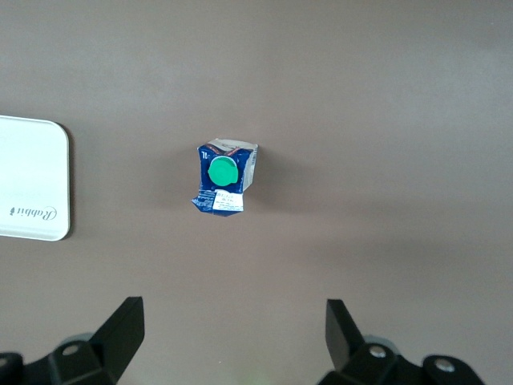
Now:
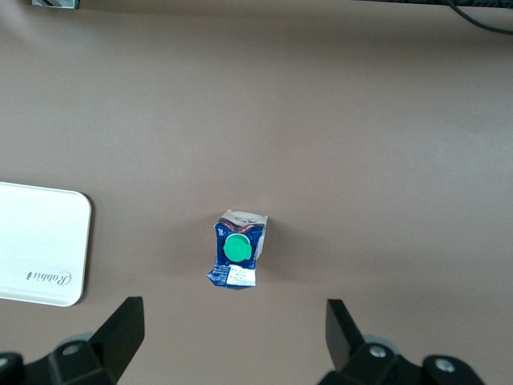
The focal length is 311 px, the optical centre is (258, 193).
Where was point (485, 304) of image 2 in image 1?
[475, 231]
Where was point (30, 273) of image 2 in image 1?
[13, 209]
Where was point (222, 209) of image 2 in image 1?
[209, 138]
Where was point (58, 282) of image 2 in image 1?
[44, 217]
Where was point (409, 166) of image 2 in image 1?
[411, 88]
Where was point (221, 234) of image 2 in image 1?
[205, 157]
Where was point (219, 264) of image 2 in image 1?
[204, 188]
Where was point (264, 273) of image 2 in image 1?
[254, 203]
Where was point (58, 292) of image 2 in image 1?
[45, 227]
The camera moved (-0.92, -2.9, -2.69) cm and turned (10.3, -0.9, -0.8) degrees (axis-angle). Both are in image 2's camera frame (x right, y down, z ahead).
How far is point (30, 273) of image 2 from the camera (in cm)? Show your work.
Match in image 1: (13, 209)
Lens distortion: small
Corrected for the turn = (13, 209) rotated by (-10.3, 0.9, 0.8) degrees = (14, 262)
Disparity in x = 14 - 30 = -16 px
Pixels from centre = 14 - 258 = -244 px
Depth = (focal length × move right - pixels from centre × move ahead) / disparity = (311 × (-0.92) - (-244) × (-2.69)) / (-16) = (-286.12 - 656.36) / (-16) = -942.48 / (-16) = 58.9 cm
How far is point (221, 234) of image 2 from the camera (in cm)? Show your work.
Match in image 1: (205, 157)
Lens distortion: small
Corrected for the turn = (205, 157) rotated by (-10.3, 0.9, 0.8) degrees = (210, 212)
Disparity in y = 212 - 234 = -22 px
Pixels from centre = 212 - 193 = 19 px
Depth = (focal length × move down - pixels from centre × move ahead) / disparity = (311 × (-2.9) - 19 × (-2.69)) / (-22) = (-901.9 - (-51.11)) / (-22) = -850.79 / (-22) = 38.7 cm
